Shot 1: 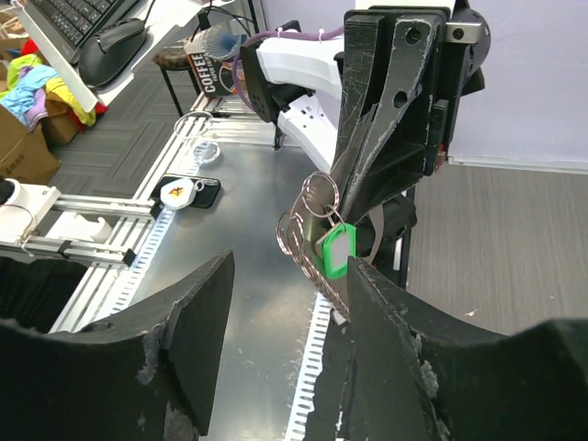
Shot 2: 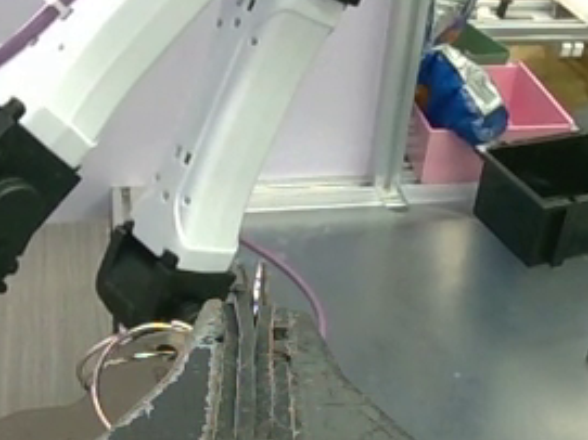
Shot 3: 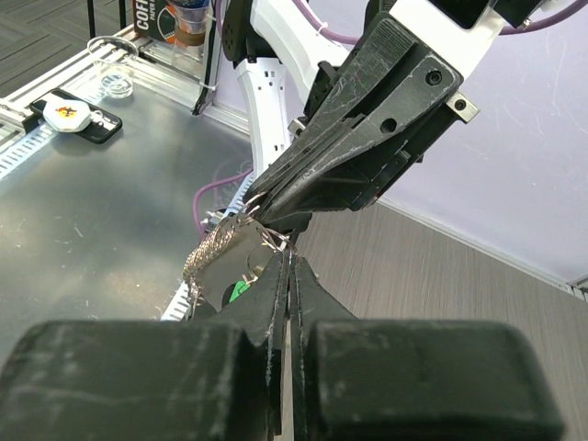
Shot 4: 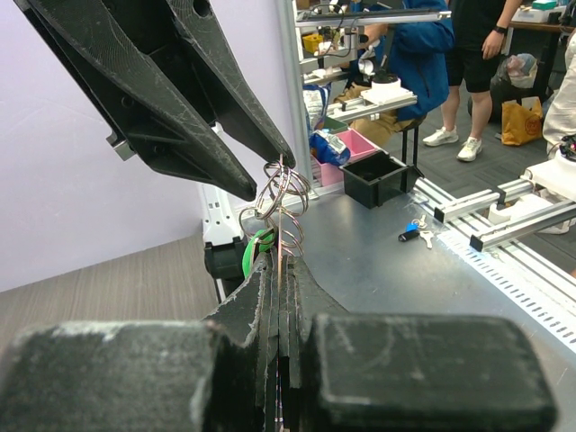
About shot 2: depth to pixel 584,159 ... 93.0 cm
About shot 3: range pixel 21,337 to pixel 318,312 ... 52.5 cm
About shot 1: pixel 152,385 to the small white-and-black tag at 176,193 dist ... 71.0 cm
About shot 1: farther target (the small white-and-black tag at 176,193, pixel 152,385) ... The small white-and-black tag at 176,193
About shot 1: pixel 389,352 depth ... 8.2 cm
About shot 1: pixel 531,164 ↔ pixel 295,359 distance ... 59.0 cm
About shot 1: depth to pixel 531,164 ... 70.5 cm
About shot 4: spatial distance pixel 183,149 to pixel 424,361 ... 16.2 cm
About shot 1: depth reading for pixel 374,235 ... 27.6 cm
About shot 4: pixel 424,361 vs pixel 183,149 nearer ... Pixel 424,361
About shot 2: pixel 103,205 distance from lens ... 88.1 cm
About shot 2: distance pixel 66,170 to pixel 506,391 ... 41.9 cm
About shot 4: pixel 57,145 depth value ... 71.8 cm
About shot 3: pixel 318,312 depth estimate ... 8.5 cm
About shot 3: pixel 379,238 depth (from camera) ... 74.2 cm
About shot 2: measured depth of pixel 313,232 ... 86.0 cm
